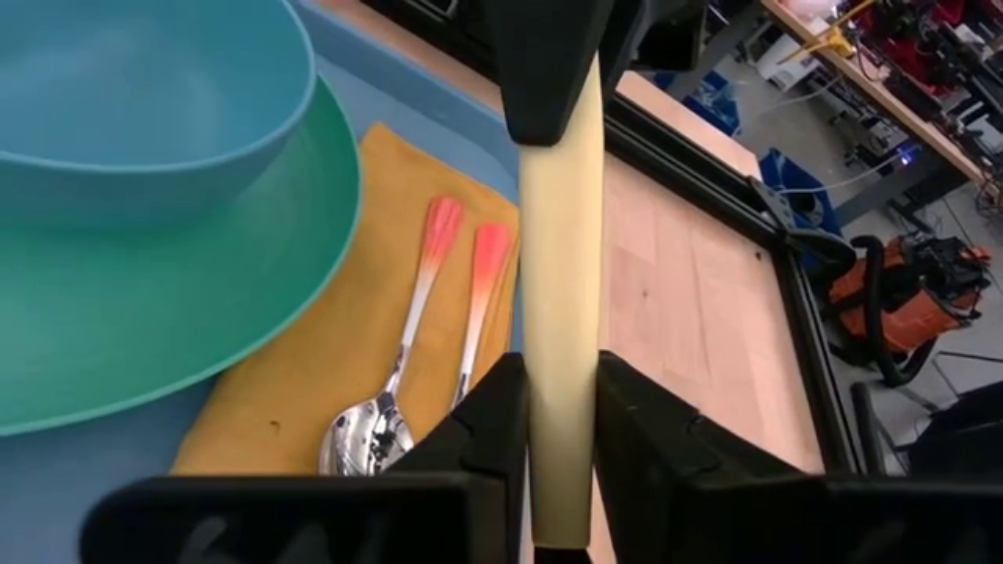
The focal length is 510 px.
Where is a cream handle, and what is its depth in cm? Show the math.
Location: (561, 166)
Opposite edges: (521, 301), (598, 303)
Apparent size = √((598 − 521)² + (303 − 301)²) = 77 px
True size ≈ 1.4 cm
Depth = focal length × true size / apparent size = 510 × 1.4 / 77 = 9.3 cm
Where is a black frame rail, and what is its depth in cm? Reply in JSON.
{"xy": [646, 143], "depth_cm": 47.1}
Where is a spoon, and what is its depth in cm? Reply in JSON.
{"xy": [367, 439], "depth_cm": 20.3}
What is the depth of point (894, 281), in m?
2.149
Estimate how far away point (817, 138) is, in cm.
370.4
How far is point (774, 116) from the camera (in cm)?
347.1
